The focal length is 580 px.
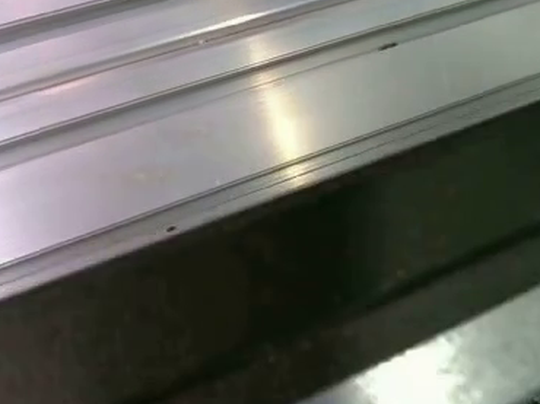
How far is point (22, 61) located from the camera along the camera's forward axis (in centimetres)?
19.6

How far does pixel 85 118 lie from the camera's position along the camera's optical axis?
0.655ft

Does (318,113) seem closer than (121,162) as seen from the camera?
No

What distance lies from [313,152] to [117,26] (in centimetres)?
8.5

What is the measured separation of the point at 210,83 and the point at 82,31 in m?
0.05

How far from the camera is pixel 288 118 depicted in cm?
21.8

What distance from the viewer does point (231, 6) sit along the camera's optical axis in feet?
0.72

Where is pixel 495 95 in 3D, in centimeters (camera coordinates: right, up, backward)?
(9.3, 4.4, -24.1)

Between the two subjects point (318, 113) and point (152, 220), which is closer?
point (152, 220)

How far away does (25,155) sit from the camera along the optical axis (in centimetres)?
19.2

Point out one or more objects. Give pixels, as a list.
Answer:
- case wall [222, 318]

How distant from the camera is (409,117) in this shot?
23.0 cm

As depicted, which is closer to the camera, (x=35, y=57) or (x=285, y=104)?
(x=35, y=57)

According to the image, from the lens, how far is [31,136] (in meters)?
0.19

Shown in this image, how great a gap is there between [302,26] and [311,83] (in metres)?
0.02

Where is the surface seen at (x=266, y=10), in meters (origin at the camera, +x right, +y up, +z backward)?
(-0.001, 0.073, -0.221)

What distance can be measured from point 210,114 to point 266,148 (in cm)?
2.4

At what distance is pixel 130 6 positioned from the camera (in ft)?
0.69
